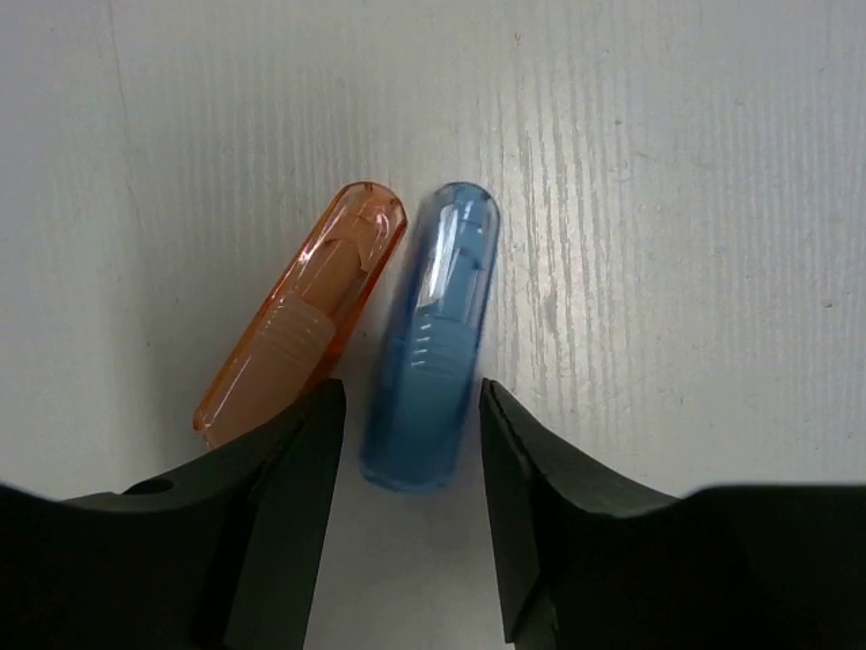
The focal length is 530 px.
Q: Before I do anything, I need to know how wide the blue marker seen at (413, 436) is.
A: Approx. 25 mm
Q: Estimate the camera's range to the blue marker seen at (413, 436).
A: Approx. 143 mm
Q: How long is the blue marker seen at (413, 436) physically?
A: Approx. 87 mm
